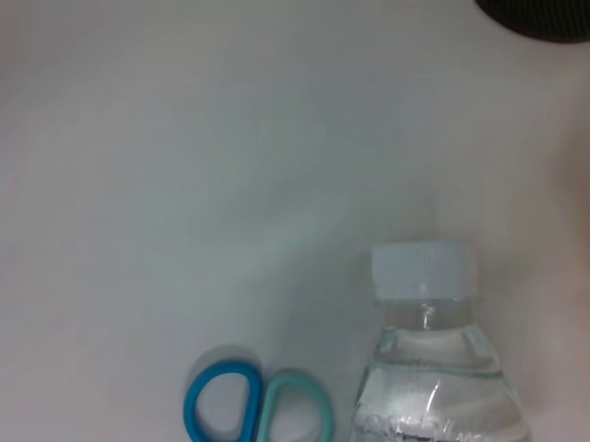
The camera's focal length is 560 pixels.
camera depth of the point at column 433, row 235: 20.3 cm
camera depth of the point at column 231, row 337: 20.5 cm
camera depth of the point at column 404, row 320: 19.7 cm
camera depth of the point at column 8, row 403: 20.7 cm
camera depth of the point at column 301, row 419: 20.2 cm
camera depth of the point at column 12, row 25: 21.2 cm
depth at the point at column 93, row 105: 21.0 cm
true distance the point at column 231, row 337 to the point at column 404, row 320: 6.3 cm
